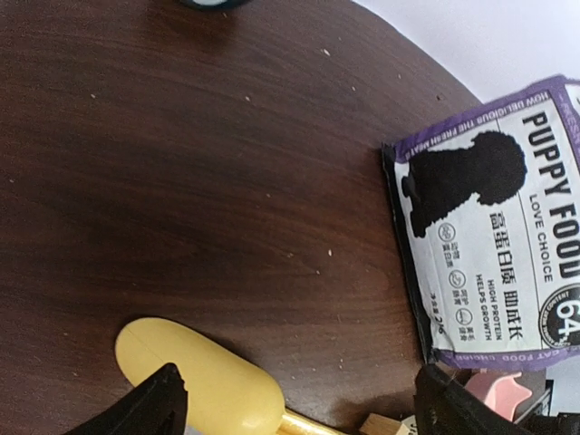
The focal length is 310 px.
Query: Say the depth of the spot at 501,17.
[A] 0.84 m
[B] 0.39 m
Result: B
Query: Say the depth of the spot at 458,395.
[A] 0.15 m
[B] 0.01 m
[C] 0.07 m
[D] 0.03 m
Result: C
Query: Say the depth of the spot at 415,97.
[A] 0.76 m
[B] 0.41 m
[C] 0.22 m
[D] 0.12 m
Result: B
Query: Say the depth of the spot at 456,65.
[A] 1.02 m
[B] 0.28 m
[C] 0.54 m
[D] 1.94 m
Result: C
Query: Say the depth of the spot at 279,137.
[A] 0.16 m
[B] 0.26 m
Result: B
